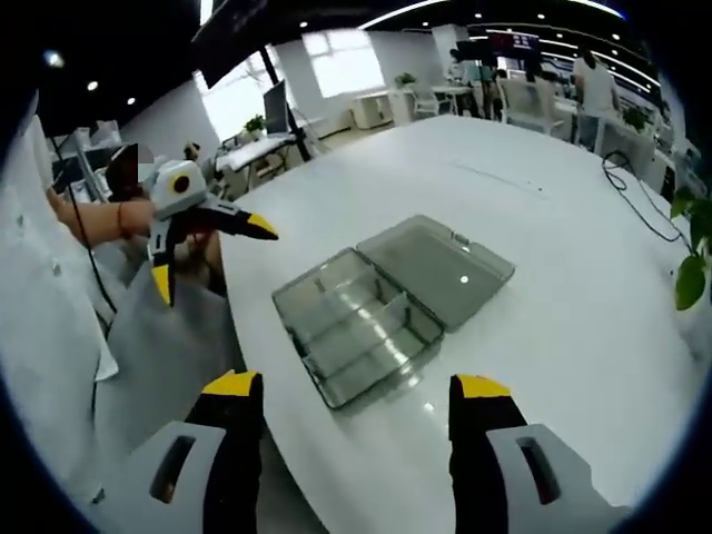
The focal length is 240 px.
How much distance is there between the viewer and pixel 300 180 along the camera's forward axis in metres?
0.652

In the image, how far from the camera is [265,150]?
0.729m

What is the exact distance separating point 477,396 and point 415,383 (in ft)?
0.466

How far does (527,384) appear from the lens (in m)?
0.159

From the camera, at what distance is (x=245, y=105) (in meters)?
3.250

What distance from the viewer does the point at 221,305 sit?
338 mm

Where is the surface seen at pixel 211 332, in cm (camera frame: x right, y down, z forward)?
(-20.7, 8.5, 28.2)

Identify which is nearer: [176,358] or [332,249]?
[176,358]

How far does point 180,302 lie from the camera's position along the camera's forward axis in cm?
26.6

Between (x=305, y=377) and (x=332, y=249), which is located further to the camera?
(x=332, y=249)

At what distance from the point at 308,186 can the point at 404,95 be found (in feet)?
11.401

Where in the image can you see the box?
(363,316)

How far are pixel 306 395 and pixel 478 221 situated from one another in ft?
1.117

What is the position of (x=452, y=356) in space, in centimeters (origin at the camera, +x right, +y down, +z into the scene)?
(9.3, 8.2, 20.6)

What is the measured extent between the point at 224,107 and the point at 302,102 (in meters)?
1.563

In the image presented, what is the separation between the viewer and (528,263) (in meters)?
0.252

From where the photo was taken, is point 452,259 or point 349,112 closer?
point 452,259

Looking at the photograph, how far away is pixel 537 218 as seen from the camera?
0.303 meters
